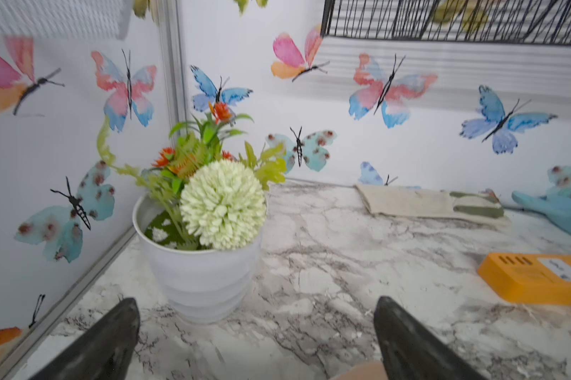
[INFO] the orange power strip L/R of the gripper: right
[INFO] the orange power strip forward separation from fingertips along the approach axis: 14 cm
